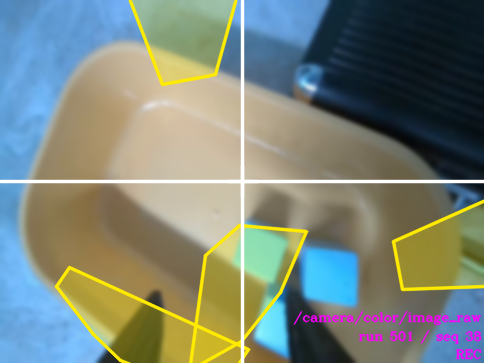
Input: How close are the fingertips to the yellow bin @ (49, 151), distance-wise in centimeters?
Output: About 15.7 cm from the yellow bin @ (49, 151).
